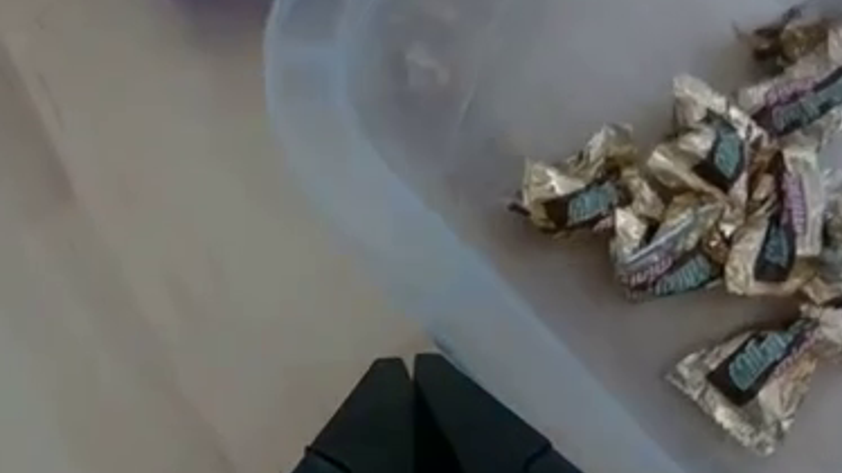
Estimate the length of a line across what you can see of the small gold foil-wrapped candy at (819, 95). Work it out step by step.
True size ≈ 3.0 cm
Endpoints: (800, 58), (839, 132)
Apparent size = √((839 − 800)² + (132 − 58)²) = 84 px
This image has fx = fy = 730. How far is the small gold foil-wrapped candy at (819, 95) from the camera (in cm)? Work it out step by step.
Depth = focal length × true size / apparent size = 730 × 3.0 / 84 = 26.1 cm
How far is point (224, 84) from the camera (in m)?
0.262
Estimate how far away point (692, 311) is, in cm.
24.5
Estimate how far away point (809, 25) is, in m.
0.265
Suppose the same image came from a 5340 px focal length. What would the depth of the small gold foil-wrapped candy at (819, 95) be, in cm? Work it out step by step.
Depth = focal length × true size / apparent size = 5340 × 3.0 / 84 = 190.7 cm
